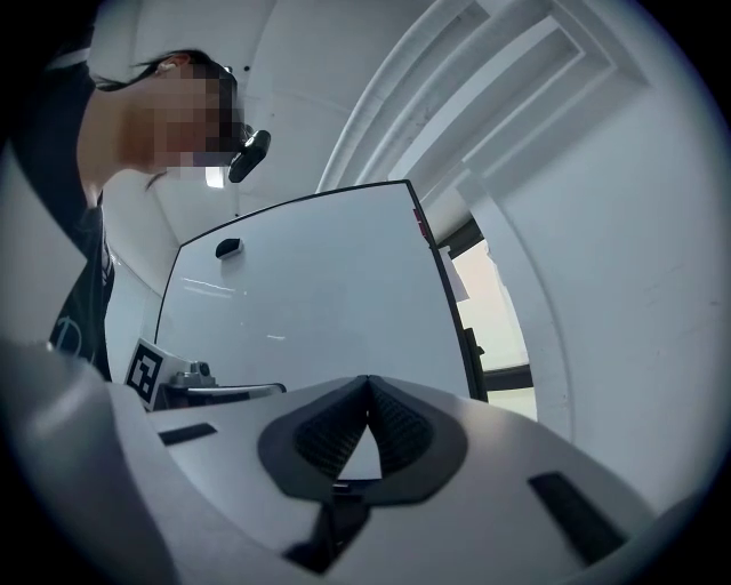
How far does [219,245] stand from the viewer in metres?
0.535

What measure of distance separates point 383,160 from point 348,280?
28.78 inches

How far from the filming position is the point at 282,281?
1.585 ft

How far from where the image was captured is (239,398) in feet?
0.415

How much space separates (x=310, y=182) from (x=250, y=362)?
7.958 ft

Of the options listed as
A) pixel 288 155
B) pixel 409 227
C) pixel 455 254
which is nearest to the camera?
pixel 409 227

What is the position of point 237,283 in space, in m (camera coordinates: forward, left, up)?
(0.503, 0.445, 0.028)

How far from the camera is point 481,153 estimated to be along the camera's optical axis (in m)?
0.595

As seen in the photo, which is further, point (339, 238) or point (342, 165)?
point (342, 165)

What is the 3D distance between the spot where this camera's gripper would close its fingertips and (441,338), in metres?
0.333

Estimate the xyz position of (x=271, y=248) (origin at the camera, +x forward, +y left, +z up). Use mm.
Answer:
(538, 332, 151)

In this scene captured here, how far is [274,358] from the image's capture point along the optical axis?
1.321 ft

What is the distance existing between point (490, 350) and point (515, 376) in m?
0.211

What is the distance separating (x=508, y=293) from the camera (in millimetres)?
495

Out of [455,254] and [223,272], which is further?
[455,254]

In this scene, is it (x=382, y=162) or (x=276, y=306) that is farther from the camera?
(x=382, y=162)

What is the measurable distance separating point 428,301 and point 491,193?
583mm

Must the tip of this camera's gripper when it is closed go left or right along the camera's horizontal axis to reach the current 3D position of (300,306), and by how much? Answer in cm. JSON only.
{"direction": "left", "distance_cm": 17.4}

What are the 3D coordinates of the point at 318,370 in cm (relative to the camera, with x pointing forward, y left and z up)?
(38.1, 11.8, -18.8)

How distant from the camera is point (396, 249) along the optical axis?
481mm

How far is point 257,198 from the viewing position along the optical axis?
6.925ft

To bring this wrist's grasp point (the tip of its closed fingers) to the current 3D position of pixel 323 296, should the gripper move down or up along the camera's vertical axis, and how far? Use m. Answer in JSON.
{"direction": "up", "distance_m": 0.042}

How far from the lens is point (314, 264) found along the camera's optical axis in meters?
0.492

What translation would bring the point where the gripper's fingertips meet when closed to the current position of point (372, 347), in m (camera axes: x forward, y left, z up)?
(0.283, -0.019, -0.077)

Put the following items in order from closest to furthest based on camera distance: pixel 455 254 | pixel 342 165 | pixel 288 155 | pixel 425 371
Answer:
pixel 425 371
pixel 342 165
pixel 455 254
pixel 288 155

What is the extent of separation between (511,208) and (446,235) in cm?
54.1

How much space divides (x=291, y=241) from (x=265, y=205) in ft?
8.035
